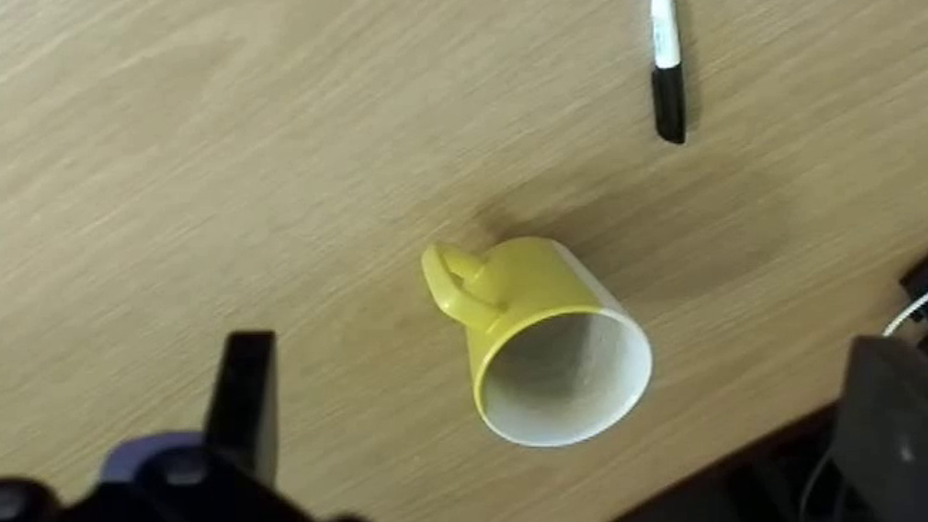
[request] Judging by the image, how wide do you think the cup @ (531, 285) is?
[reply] The cup @ (531, 285): about 8.5 centimeters.
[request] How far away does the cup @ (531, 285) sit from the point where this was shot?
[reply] Estimated at 56.6 centimeters.
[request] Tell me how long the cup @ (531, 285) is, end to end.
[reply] It's 12.2 centimeters long.
